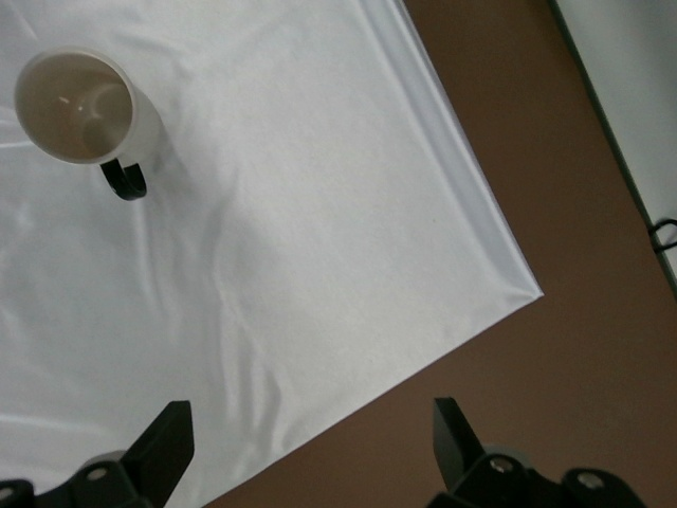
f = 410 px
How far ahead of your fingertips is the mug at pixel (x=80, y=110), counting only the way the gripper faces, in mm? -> Approximately 268mm
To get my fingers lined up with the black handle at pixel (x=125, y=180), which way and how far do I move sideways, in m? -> 0.182m to the left
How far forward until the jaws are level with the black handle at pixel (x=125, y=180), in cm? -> Approximately 21.8cm
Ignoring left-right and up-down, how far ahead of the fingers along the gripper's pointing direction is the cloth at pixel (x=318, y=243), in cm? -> Approximately 30.5cm
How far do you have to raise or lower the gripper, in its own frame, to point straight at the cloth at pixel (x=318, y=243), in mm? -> 38mm up
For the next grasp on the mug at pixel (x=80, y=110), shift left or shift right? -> Left
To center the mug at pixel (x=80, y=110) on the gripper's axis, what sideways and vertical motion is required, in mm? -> 248mm to the left / 176mm up
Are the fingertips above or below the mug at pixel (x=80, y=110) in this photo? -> Below
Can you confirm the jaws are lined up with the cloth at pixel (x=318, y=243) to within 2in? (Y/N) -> Y
